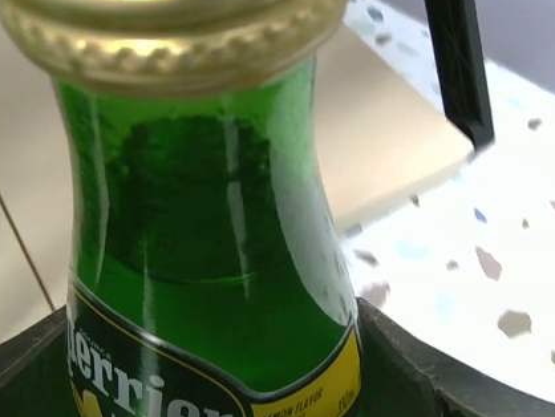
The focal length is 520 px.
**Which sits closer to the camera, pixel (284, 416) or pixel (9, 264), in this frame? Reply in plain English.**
Pixel (284, 416), I think.

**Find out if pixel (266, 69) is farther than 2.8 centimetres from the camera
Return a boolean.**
True

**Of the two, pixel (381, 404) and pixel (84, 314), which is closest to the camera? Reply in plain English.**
Pixel (84, 314), by the look of it.

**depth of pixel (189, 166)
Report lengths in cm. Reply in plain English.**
It's 6.9 centimetres away.

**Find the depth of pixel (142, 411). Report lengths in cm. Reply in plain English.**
The camera is 8.8 centimetres from pixel (142, 411).

